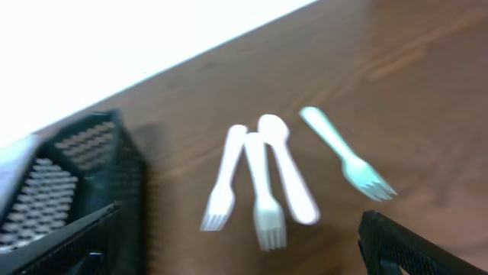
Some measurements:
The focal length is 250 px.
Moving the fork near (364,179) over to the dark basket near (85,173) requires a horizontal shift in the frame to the left.
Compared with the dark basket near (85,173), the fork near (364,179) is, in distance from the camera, closer.
